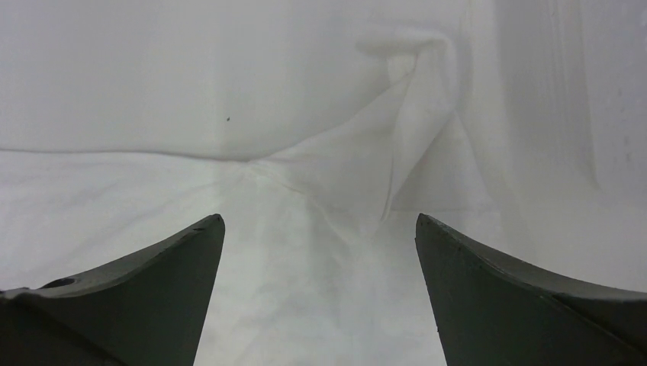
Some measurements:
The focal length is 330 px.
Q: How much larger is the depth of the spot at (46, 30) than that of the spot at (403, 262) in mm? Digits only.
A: 57
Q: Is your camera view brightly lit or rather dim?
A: The view is rather dim, with soft, greyish light.
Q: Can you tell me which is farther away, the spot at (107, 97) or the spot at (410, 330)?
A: spot at (107, 97)
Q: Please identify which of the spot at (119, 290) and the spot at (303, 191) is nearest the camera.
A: spot at (119, 290)
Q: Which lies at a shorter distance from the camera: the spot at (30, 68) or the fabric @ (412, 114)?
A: fabric @ (412, 114)
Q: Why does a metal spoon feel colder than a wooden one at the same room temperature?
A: Metal conducts heat away from your hand faster than wood does.
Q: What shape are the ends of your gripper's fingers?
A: Tapered, with blunt tips
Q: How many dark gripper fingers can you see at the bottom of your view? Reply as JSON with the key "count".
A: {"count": 2}
